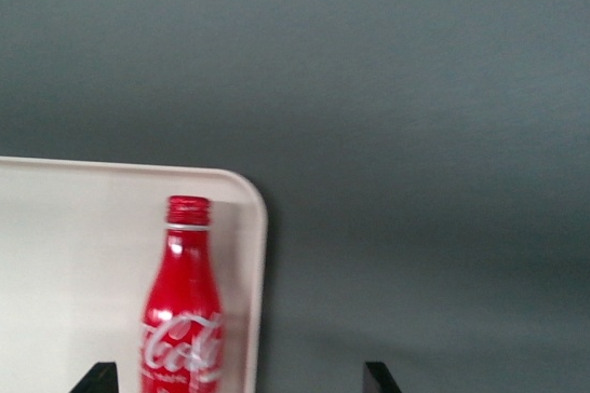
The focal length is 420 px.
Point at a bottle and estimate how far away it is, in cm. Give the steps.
Pixel: (178, 346)
Endpoints: (143, 339), (222, 343)
Span in the image = √((222 - 143)² + (343 - 339)²) = 79 px
Physical span ≈ 4.8 cm
Distance from the camera = focal length × physical span / span in the image = 420 × 4.8 / 79 = 25.5 cm
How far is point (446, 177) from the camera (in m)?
0.277
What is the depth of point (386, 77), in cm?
28.1
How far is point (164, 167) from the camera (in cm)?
29.4
